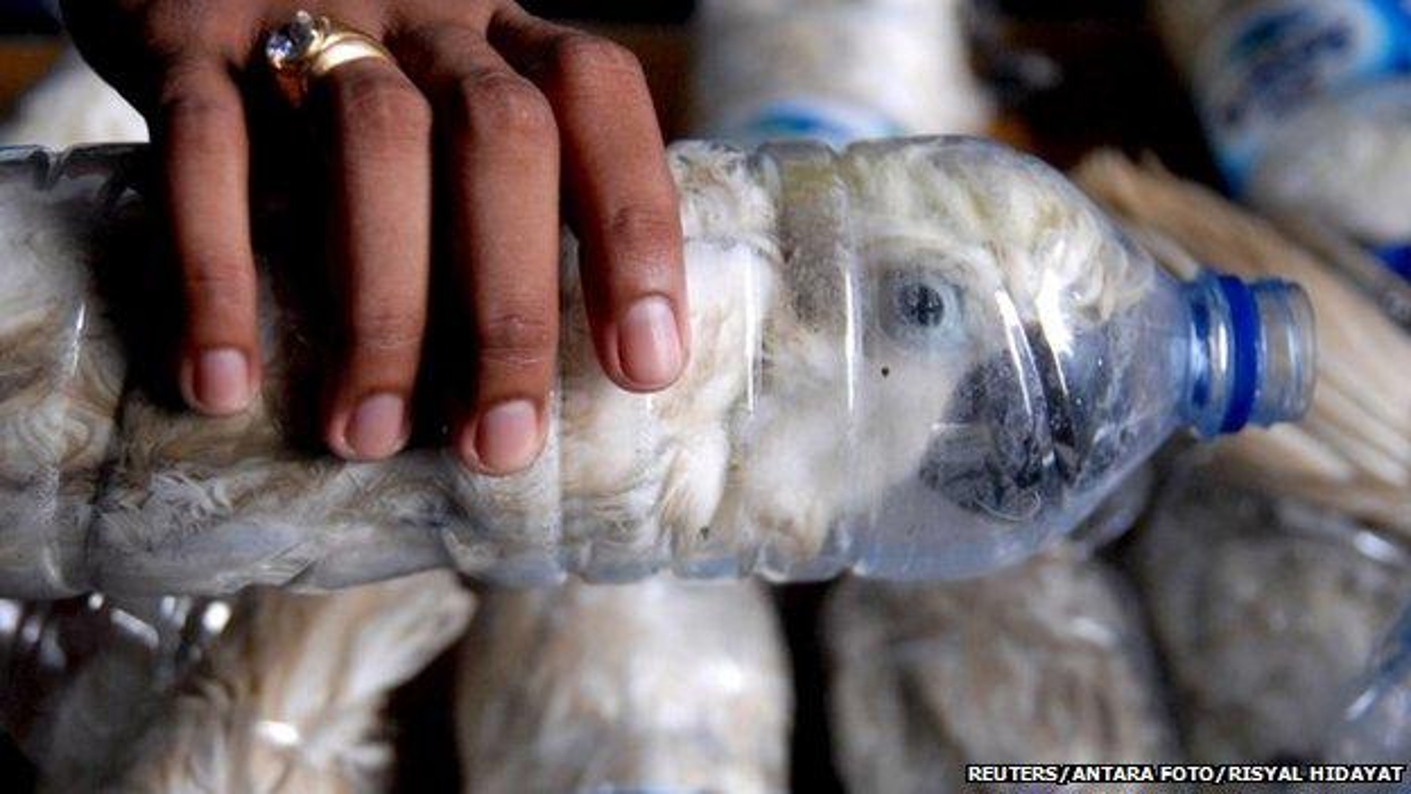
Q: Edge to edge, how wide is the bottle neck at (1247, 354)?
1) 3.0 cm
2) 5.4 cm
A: 1
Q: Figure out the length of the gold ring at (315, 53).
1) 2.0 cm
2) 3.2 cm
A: 1
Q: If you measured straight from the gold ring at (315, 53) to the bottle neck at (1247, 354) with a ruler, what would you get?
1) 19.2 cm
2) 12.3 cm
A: 1
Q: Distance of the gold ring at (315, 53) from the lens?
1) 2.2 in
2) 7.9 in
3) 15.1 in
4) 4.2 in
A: 3
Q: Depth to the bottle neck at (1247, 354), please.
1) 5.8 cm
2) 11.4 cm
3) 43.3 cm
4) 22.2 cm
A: 3
